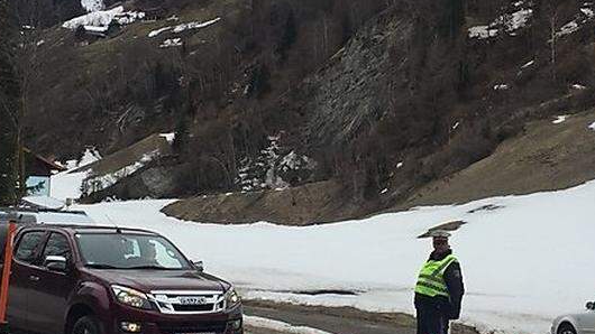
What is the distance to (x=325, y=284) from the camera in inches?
1172

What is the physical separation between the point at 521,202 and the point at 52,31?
25021mm

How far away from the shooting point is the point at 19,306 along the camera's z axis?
12.9 metres

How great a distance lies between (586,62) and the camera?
69.9 m

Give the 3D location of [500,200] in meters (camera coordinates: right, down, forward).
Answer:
(9.14, 1.49, 44.12)

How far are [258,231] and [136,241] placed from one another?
35072mm

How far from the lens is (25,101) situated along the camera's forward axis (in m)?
43.4

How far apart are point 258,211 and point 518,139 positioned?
23170 mm

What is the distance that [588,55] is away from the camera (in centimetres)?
7086

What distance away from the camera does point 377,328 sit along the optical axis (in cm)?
2076

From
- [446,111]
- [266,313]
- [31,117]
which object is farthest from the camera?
[446,111]

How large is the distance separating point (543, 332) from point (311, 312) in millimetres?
5973

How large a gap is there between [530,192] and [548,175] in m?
2.01

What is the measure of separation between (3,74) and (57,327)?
121 feet

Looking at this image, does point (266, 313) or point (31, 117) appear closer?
point (266, 313)

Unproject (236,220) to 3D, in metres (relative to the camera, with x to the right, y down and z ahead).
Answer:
(-4.38, 3.88, 72.25)

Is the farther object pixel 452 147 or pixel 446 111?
pixel 446 111

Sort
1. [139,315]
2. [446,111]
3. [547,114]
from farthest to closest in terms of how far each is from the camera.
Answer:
1. [446,111]
2. [547,114]
3. [139,315]

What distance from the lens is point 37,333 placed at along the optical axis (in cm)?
1253

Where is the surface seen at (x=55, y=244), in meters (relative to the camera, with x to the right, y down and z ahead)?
(-3.03, 0.98, 12.69)

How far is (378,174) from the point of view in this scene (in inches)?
2583

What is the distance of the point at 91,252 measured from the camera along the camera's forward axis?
12303 millimetres

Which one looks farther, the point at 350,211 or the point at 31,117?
the point at 350,211
